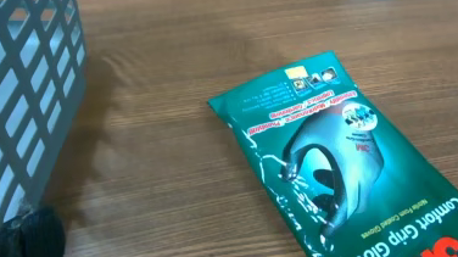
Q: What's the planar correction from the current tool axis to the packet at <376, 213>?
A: right by 7.9 cm, then down by 13.8 cm
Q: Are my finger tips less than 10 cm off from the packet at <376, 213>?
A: no
